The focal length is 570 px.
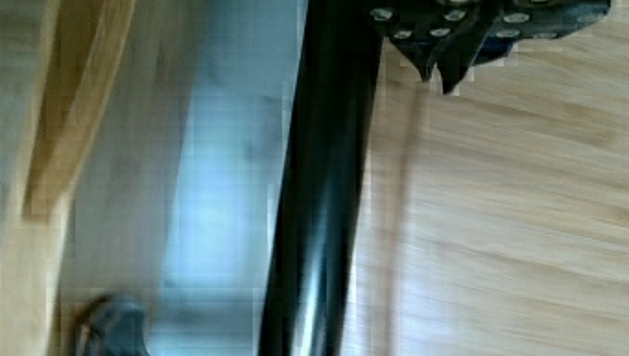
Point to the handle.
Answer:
(316, 203)

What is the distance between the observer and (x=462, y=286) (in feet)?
0.696

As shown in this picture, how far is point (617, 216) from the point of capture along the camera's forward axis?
222 millimetres

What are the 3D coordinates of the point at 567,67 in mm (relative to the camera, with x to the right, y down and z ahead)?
(101, -44, 226)

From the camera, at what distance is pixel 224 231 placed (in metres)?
0.222

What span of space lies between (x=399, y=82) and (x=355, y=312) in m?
0.089

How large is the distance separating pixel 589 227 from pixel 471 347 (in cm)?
6.7

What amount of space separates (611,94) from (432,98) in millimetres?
74

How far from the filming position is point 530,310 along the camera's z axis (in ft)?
0.706

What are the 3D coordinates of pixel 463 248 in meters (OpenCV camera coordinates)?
(0.056, 0.026, 0.214)

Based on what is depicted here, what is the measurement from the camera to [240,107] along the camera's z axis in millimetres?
227

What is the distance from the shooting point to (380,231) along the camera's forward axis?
211 millimetres

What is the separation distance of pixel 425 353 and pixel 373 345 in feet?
0.063

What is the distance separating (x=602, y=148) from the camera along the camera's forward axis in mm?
224

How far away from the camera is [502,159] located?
219 millimetres
